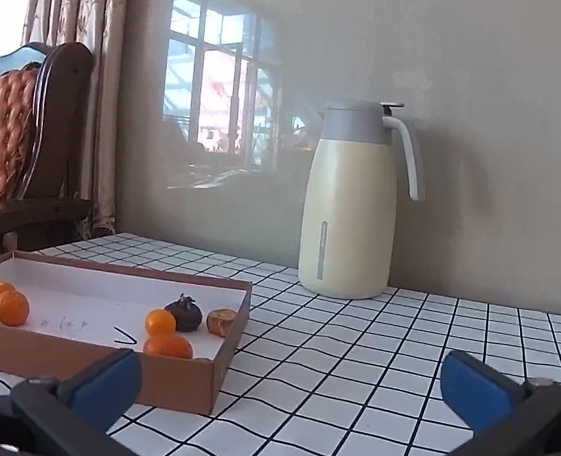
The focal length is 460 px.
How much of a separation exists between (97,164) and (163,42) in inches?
11.82

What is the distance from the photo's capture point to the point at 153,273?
1.807 feet

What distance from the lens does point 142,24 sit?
0.945 meters

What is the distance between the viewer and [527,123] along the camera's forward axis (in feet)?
2.090

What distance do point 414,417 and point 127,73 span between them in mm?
926

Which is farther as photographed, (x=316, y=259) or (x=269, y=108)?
(x=269, y=108)

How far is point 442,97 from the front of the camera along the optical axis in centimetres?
69.4

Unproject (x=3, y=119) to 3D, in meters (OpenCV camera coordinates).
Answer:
(-0.622, -0.248, 0.891)

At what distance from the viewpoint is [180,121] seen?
3.029 feet

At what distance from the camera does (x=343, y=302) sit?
64.2cm

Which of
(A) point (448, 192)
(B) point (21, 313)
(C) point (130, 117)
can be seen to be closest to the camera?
(B) point (21, 313)

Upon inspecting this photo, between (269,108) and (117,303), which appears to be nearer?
(117,303)

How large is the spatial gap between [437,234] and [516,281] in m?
0.151

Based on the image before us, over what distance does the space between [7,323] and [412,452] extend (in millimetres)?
421

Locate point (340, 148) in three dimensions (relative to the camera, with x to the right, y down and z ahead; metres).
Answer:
(0.082, -0.111, 0.635)

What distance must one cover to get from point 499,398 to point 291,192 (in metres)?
0.742

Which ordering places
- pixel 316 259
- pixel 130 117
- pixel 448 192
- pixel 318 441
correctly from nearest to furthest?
pixel 318 441
pixel 316 259
pixel 448 192
pixel 130 117

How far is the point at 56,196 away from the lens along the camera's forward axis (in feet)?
3.010

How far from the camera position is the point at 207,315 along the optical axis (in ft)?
1.781

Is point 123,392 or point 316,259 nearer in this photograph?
point 123,392

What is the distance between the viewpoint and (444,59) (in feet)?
2.245

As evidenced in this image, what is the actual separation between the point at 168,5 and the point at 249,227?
52.0 centimetres

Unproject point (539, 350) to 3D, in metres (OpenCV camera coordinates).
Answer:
(0.315, 0.147, 0.489)
